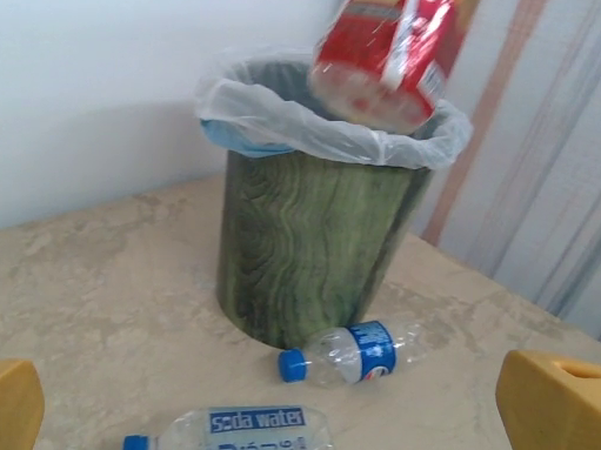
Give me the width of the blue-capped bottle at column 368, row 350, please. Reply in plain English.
The breadth of the blue-capped bottle at column 368, row 350 is about 53 mm.

